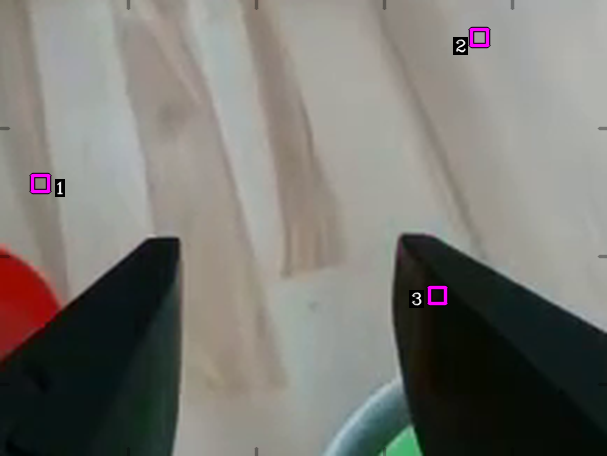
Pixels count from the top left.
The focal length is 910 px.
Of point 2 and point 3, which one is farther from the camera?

Point 2

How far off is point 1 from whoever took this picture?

About 451 mm

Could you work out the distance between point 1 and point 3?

About 388 mm

